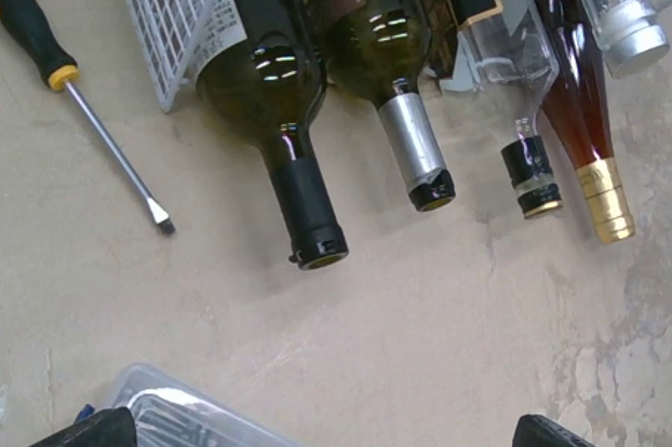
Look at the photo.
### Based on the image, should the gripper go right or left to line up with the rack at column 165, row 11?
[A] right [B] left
[B]

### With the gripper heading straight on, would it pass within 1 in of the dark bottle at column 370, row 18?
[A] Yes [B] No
[B]

